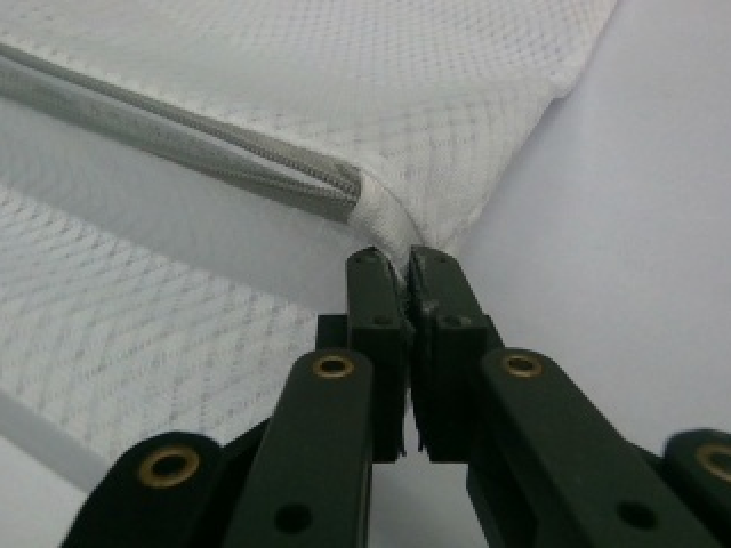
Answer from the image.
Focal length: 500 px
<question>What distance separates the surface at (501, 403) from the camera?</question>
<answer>approx. 0.062 m</answer>
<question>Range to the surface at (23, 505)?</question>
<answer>approx. 0.124 m</answer>
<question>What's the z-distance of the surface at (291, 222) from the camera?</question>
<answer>approx. 0.152 m</answer>
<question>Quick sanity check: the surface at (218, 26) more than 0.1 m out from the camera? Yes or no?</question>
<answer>yes</answer>
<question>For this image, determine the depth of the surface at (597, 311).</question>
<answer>approx. 0.154 m</answer>
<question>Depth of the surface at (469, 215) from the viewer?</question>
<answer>approx. 0.148 m</answer>
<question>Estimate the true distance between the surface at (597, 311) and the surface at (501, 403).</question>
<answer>approx. 0.107 m</answer>
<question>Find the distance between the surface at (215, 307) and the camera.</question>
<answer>approx. 0.139 m</answer>
